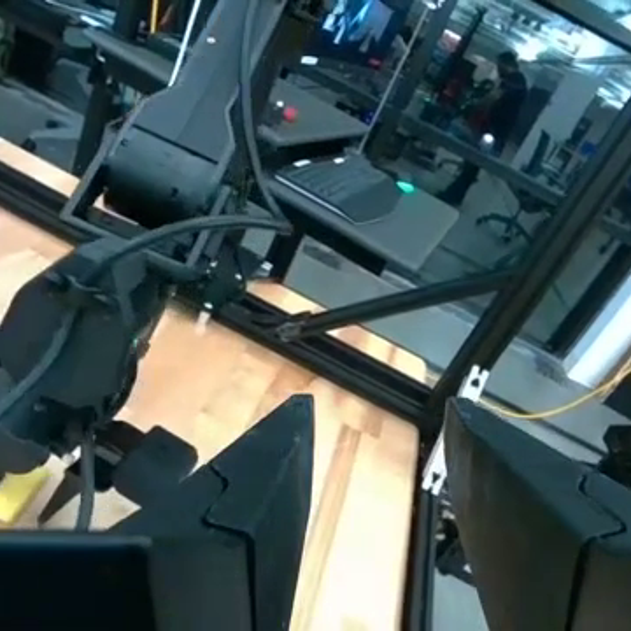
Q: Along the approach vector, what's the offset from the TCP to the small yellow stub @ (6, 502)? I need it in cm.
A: 22.3 cm
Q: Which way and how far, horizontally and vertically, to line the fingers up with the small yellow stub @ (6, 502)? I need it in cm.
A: left by 22.9 cm, down by 19.3 cm
